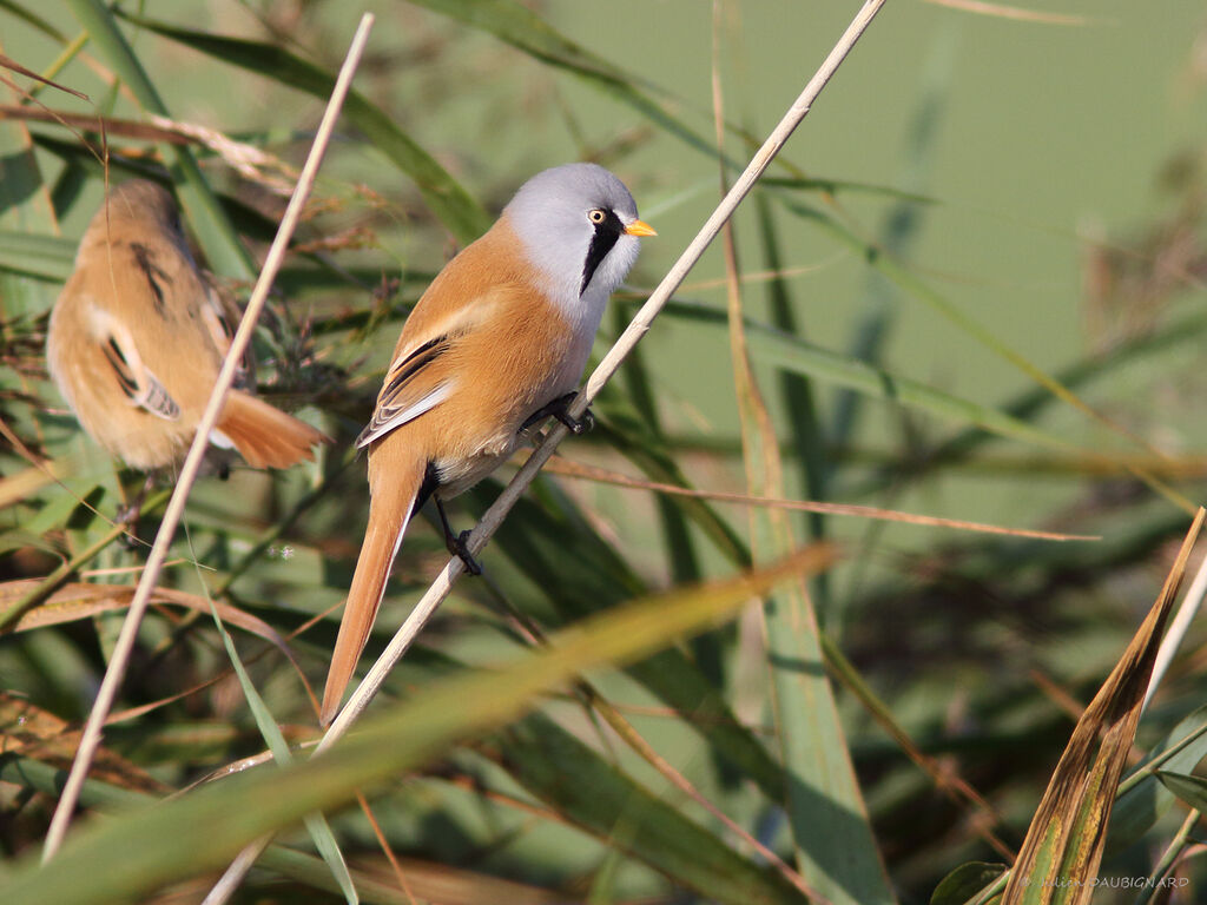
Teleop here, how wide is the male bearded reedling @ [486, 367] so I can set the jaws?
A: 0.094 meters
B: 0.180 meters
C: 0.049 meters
C

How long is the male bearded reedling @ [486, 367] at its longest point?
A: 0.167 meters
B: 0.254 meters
A

